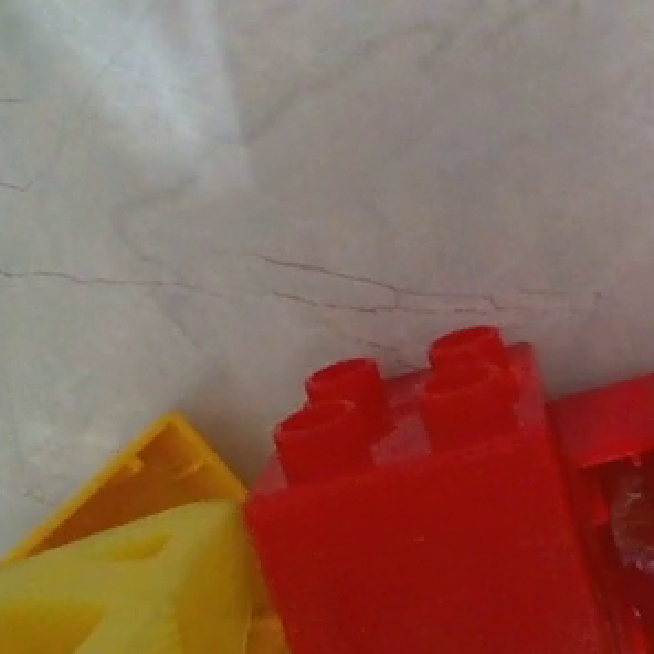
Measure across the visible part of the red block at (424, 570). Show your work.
Real size ≈ 3.1 cm
Edge pixels: (280, 612), (573, 528)
Size in the image = √((573 − 280)² + (612 − 528)²) = 305 px
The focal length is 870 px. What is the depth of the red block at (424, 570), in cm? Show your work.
Distance = focal length × real size / size in the image = 870 × 3.1 / 305 = 8.8 cm
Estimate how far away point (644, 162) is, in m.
0.111
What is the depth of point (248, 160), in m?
0.113
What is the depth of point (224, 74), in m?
0.112
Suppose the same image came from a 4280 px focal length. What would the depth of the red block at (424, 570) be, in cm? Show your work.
Distance = focal length × real size / size in the image = 4280 × 3.1 / 305 = 43.5 cm
